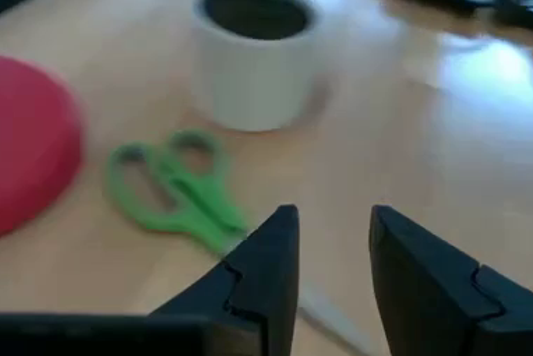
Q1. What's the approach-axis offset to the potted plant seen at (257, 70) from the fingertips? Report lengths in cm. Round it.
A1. About 20 centimetres, forward only.

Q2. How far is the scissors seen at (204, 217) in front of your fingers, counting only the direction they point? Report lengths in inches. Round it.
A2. 5 inches along the approach axis.

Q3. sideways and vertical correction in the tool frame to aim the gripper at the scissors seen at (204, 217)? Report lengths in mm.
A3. It's 57 millimetres left and 71 millimetres down in the gripper's frame.

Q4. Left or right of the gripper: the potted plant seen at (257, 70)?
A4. The answer is left.

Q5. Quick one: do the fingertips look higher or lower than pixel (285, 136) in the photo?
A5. In the photo, the fingertips appear lower than pixel (285, 136).

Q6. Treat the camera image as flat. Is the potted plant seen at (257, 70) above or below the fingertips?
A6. The potted plant seen at (257, 70) appears above the fingertips in the camera image.

